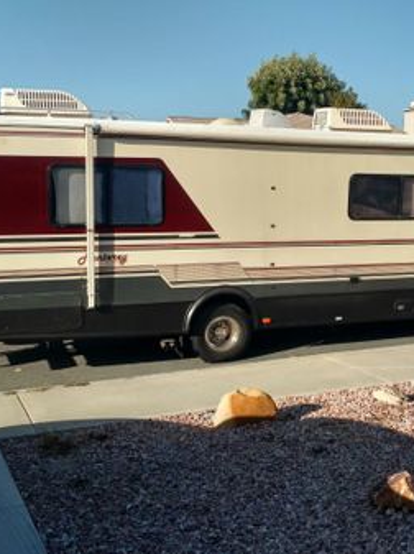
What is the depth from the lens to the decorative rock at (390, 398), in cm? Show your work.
Edges: (372, 391), (404, 402)
Real span parallel to the image plane ≈ 30.2 cm
Apparent span = √((404 - 372)² + (402 - 391)²) = 34 px
Focal length ≈ 820 px
Distance = focal length · real span / apparent span = 820 · 30.2 / 34 = 728.4 cm
